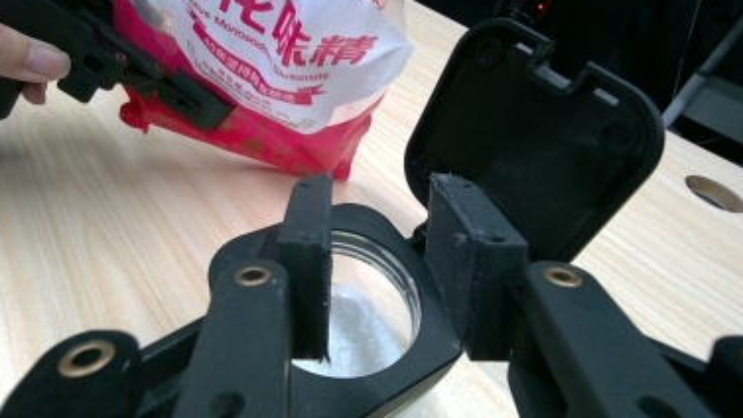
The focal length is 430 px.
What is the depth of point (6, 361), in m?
0.187
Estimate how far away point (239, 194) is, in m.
0.287
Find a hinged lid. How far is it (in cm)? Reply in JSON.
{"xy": [552, 139], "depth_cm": 12.8}
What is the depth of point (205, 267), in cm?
24.0
